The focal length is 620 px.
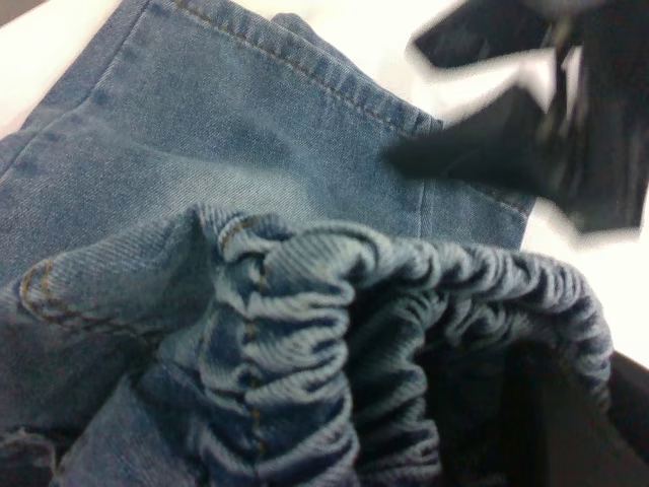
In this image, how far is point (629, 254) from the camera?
1.384ft

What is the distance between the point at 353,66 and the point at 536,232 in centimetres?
15.5

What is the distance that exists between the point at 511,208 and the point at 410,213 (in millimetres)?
74

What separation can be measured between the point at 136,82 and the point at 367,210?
0.138 m

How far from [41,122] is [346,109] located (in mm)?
161

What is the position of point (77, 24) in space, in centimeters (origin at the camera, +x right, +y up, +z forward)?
(-12.9, 11.6, 32.0)

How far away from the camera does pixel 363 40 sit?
0.391 meters

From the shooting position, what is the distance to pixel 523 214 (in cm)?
38.9

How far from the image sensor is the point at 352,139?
35.7 cm

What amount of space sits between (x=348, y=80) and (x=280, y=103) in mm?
46

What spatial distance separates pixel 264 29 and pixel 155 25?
59 mm

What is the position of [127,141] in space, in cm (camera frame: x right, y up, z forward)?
(-10.0, 5.4, 30.6)

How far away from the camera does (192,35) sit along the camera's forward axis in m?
0.342

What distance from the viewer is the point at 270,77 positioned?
349mm

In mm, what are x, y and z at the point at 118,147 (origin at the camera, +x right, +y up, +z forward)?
(-103, 50, 302)

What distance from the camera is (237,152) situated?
32.4 cm

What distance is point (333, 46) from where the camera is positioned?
0.376 m

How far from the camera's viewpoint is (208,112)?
328mm
